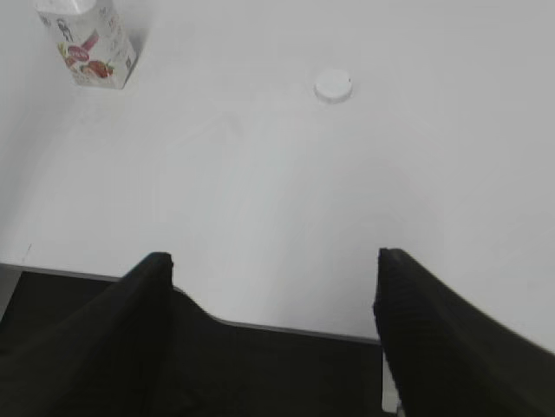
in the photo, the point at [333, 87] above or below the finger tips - Above.
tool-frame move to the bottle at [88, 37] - 0.172 metres left, 0.038 metres up, 0.339 metres forward.
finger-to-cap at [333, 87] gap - 0.356 metres.
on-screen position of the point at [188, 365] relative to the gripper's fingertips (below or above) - Below.
